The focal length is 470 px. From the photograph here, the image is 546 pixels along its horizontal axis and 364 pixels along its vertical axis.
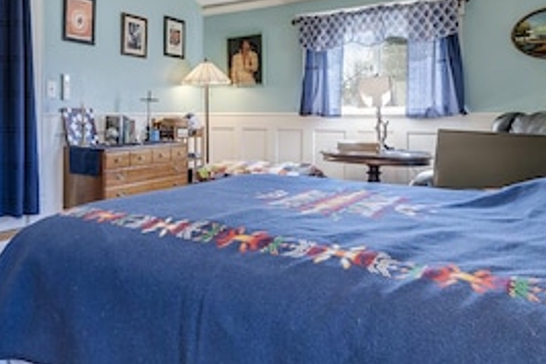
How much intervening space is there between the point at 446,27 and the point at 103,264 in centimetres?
380

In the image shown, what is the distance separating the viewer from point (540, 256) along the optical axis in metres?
1.15

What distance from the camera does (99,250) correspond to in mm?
1149

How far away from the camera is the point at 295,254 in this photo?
3.51 feet

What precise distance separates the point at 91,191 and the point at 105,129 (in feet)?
2.08

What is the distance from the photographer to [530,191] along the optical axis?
68.1 inches

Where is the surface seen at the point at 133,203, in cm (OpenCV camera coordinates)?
(-46, 6, 150)

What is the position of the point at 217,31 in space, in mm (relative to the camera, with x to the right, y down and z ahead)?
(-655, -1703, 5055)

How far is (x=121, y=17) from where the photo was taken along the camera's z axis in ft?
12.9

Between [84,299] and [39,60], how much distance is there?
2.68m

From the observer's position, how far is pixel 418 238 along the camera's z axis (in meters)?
1.25

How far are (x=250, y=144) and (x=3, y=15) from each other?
287cm

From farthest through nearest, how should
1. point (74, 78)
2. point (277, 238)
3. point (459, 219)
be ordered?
point (74, 78) → point (459, 219) → point (277, 238)

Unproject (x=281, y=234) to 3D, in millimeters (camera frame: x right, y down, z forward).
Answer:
(4, 118, 1204)

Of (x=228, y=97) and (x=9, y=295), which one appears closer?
(x=9, y=295)

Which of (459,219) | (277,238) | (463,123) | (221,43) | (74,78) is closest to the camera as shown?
(277,238)

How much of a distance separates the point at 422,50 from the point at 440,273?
12.0ft

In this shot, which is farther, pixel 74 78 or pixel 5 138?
pixel 74 78

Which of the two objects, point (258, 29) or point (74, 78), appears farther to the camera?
point (258, 29)

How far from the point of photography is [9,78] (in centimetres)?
291

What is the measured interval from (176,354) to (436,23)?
3.89m

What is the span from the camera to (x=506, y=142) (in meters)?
2.79

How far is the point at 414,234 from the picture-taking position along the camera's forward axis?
1.29 metres
